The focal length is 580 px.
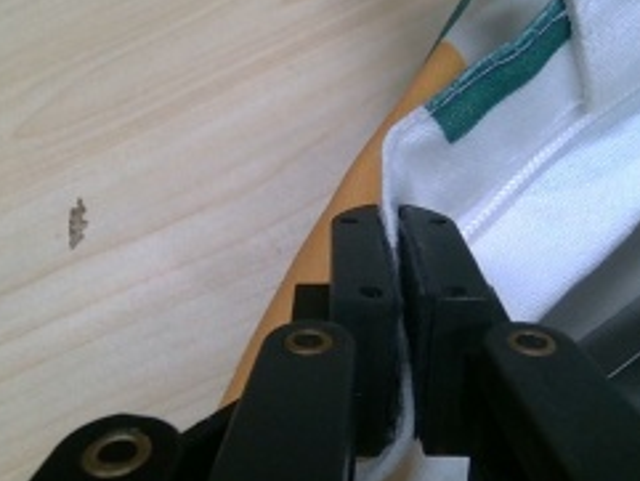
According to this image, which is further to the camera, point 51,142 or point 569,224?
point 51,142

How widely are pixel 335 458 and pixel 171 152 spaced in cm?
15.5

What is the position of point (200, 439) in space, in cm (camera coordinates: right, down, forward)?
(-1.4, 2.3, 6.8)

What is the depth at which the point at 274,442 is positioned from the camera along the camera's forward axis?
0.058 meters

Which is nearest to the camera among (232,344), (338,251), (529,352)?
(529,352)

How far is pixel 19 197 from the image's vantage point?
194 mm

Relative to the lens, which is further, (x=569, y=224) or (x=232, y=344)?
(x=232, y=344)

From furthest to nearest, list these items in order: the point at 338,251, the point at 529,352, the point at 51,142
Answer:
the point at 51,142, the point at 338,251, the point at 529,352

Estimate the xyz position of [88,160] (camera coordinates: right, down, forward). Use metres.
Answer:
(-0.076, -0.026, 0.195)

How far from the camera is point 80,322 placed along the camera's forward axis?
179mm

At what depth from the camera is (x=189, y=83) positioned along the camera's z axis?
0.657 ft

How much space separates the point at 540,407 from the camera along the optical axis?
2.38 inches

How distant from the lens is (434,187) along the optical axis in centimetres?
10.1

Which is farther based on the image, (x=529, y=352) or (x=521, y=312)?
(x=521, y=312)

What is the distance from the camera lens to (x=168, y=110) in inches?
7.80

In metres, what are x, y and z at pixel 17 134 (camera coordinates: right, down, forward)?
(-0.102, -0.036, 0.201)

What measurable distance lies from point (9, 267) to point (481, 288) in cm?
16.1

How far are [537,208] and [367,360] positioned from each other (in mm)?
47

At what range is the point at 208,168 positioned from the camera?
190 mm

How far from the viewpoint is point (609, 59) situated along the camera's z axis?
95 mm

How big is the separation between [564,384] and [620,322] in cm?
11.3

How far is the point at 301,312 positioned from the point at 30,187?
0.467 feet

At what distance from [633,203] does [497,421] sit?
5.9 centimetres
